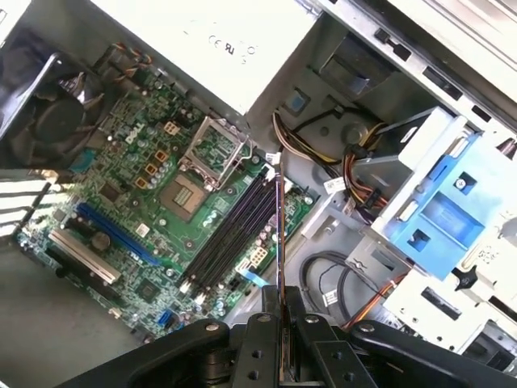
In the image, the blue drive bracket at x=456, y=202 is, relative to the green motherboard at x=139, y=214, on the right.
toward the blue drive bracket, the camera-relative depth direction for the green motherboard at x=139, y=214: closer
